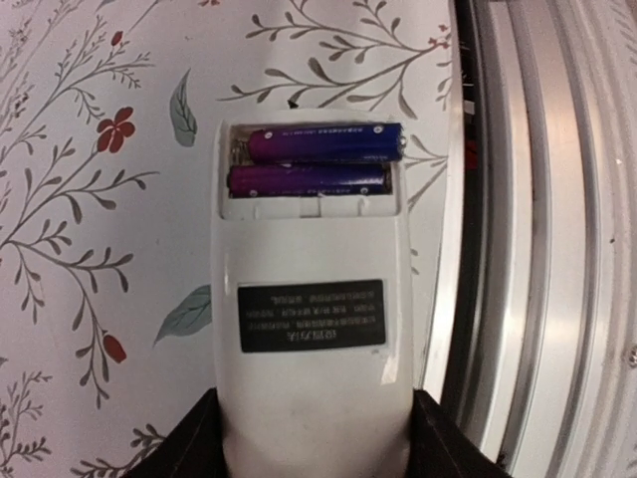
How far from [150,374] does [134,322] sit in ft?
0.060

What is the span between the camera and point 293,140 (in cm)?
9.0

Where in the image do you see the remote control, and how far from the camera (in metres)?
(315, 377), 0.081 metres

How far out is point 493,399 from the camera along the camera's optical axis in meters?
0.098

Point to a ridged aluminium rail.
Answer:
[528,249]

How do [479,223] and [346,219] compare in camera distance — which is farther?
[479,223]

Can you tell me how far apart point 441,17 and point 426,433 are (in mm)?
152

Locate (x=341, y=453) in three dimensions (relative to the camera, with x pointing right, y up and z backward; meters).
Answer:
(0.007, -0.059, -0.078)

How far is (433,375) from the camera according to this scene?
100 mm

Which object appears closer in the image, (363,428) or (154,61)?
(363,428)

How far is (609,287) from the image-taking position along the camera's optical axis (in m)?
0.103

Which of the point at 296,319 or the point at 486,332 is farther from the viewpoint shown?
the point at 486,332

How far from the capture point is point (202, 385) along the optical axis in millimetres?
97

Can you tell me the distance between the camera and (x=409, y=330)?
0.282 ft

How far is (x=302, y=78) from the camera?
0.111m

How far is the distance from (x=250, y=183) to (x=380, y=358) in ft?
0.189

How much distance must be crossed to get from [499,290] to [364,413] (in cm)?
6.2

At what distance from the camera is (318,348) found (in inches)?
3.24

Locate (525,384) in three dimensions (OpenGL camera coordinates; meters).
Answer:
(0.076, -0.054, -0.099)
